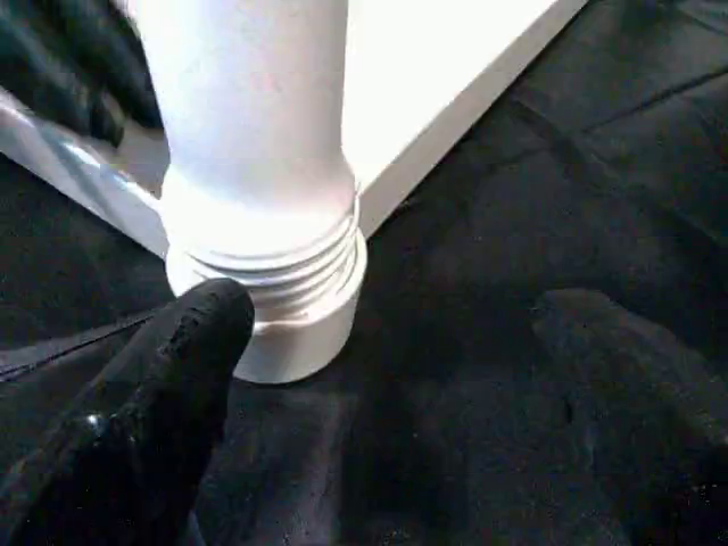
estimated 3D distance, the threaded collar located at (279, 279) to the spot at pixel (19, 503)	7cm
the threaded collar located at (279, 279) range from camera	11cm
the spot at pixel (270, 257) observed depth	11cm
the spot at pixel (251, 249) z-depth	11cm
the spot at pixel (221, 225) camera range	11cm
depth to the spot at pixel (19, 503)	5cm
